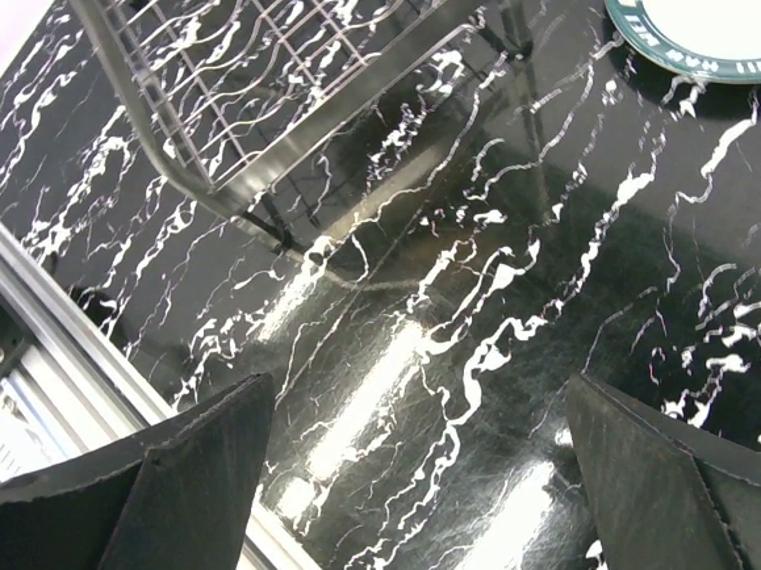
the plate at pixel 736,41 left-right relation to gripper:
right
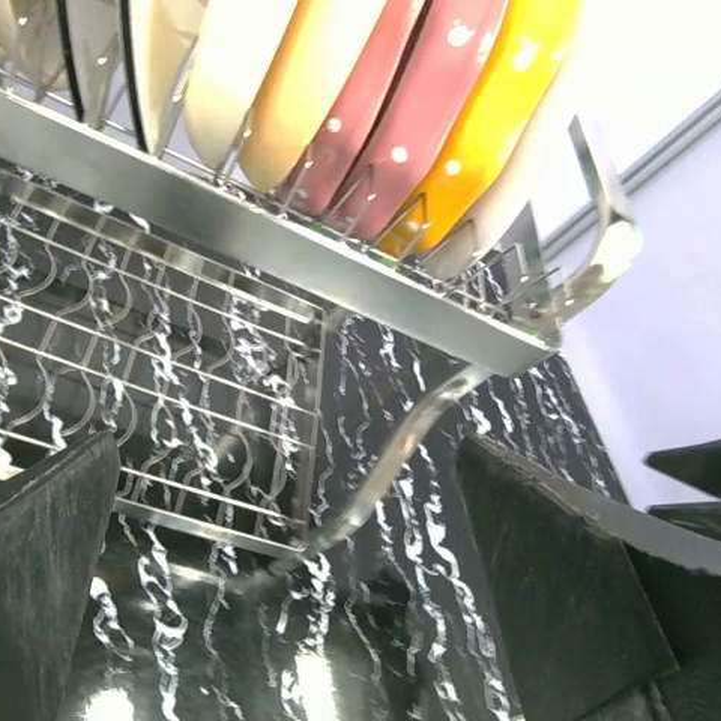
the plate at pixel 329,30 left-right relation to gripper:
right
